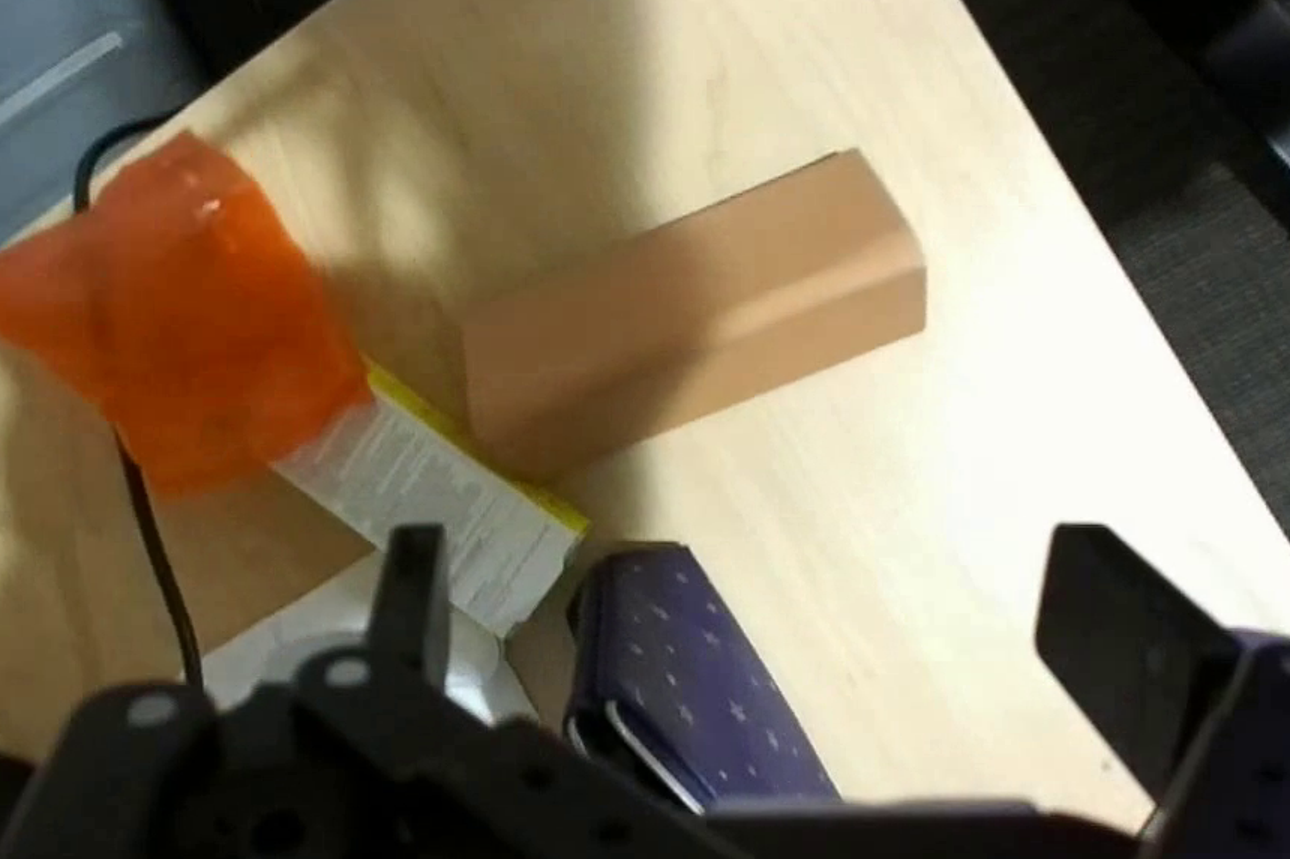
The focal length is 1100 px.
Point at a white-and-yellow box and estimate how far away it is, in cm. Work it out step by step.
Location: (465, 502)
Endpoints: (335, 426), (552, 586)
Size in the image = √((552 − 335)² + (586 − 426)²) = 270 px
Physical size ≈ 10.4 cm
Distance from the camera = focal length × physical size ÷ size in the image = 1100 × 10.4 ÷ 270 = 42.4 cm
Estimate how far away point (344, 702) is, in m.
0.111
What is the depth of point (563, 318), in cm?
40.1
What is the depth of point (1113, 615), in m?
0.140
